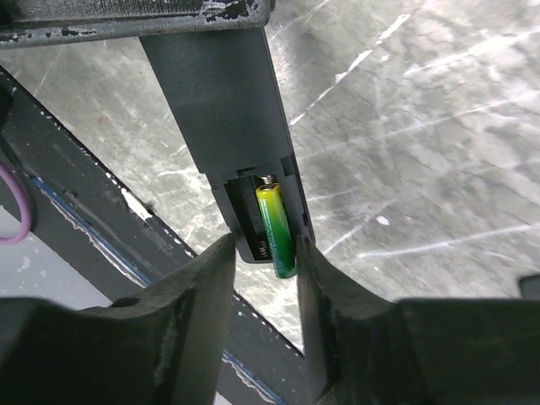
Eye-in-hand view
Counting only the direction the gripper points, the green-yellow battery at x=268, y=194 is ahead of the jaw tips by 0.6 cm.
